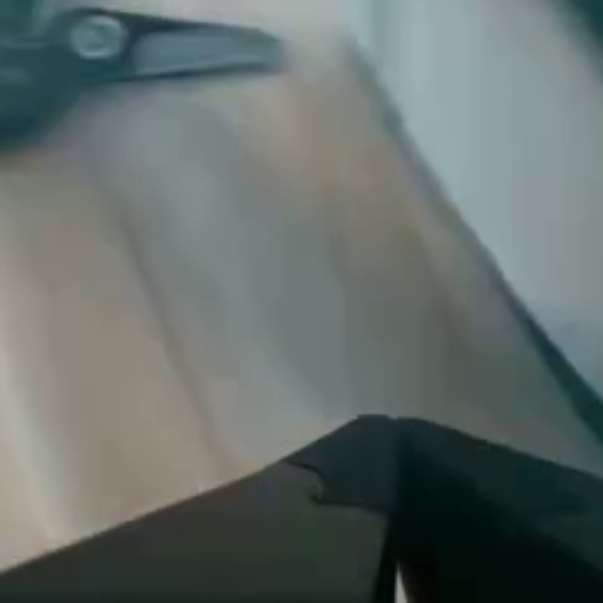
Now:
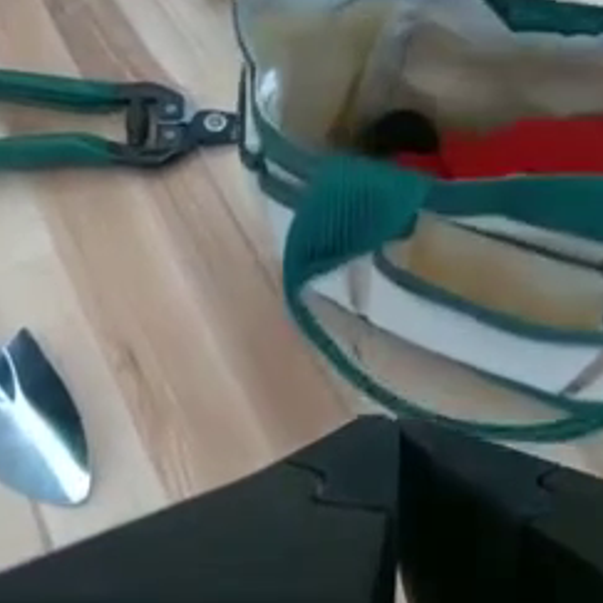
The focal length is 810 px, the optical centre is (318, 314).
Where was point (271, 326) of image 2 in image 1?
hidden
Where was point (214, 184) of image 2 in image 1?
[101, 178]
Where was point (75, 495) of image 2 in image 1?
out of view
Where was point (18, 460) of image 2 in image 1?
out of view
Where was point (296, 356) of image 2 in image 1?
hidden
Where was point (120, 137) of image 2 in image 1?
out of view
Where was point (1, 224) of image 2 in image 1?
out of view
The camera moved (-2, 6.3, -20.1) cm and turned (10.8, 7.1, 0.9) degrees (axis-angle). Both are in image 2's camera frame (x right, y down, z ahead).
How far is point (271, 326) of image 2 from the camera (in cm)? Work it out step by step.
In image 1: hidden, so can't triangulate
Estimated depth ≈ 34.0 cm
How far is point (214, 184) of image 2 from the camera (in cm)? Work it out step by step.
In image 1: (101, 178)
Lens distortion: small
With the camera's turn undone = (101, 178) rotated by (-10.8, -7.1, -0.9) degrees = (-8, 334)
Disparity in x = -8 − 214 = -222 px
Pixels from centre = -8 − 318 = -326 px
Depth = (focal length × move right − pixels from centre × move ahead) / disparity = (810 × (-2) − (-326) × (-20.1)) / (-222) = (-1620 − 6552.6) / (-222) = -8172.6 / (-222) = 36.8 cm
